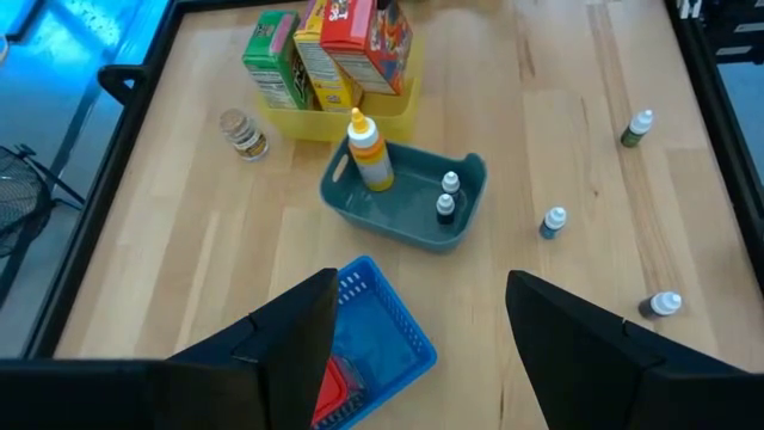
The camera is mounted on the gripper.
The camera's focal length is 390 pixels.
Estimate how far the orange-capped bottle sits to the left or right of the gripper tips. Tell me briefly.
Estimate: 0.029m to the left.
Would the green box at pixel (273, 54) remain out ahead of the end effector after it moves 0.72m forward?
no
How deep is the orange-capped bottle relative to the fingertips, in the gripper's pointing direction? Tell me briefly.
Estimated 0.280m.
Compared with the jaws, is the green box at pixel (273, 54) on the left or the right? Answer in a sentence.
I'd say left.
How far is the yellow box at pixel (319, 66) laterally from where the fingertips are? Tell me briefly.
Best guess: 0.083m to the left.
